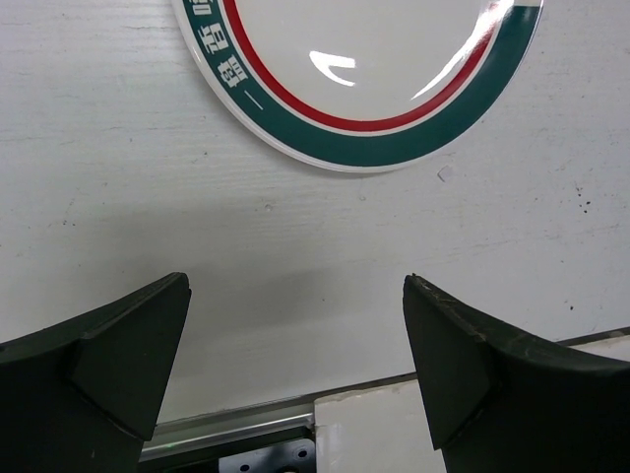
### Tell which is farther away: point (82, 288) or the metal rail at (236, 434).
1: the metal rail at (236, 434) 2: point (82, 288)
1: the metal rail at (236, 434)

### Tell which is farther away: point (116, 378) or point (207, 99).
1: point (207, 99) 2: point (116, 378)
1: point (207, 99)

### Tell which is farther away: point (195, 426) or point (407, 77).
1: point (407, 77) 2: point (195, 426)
2: point (195, 426)

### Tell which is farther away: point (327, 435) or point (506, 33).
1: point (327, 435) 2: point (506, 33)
1: point (327, 435)

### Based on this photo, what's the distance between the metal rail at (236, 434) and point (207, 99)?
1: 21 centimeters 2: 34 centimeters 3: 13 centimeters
1: 21 centimeters

